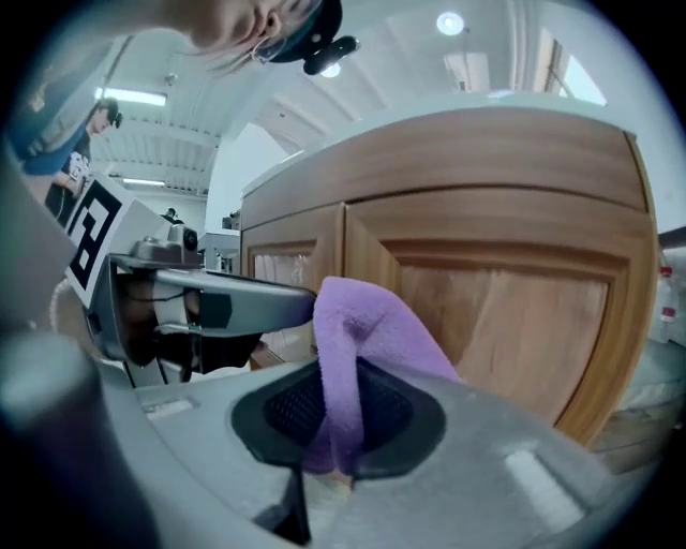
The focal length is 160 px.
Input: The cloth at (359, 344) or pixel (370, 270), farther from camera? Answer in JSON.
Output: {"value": "pixel (370, 270)"}
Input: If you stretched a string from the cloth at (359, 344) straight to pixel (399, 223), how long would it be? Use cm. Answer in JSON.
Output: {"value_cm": 8.7}
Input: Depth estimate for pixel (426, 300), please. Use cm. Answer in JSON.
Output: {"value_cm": 10.8}
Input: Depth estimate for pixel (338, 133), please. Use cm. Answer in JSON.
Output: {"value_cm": 13.6}
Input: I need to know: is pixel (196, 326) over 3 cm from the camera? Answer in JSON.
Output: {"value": true}
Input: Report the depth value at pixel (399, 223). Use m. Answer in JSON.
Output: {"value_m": 0.110}
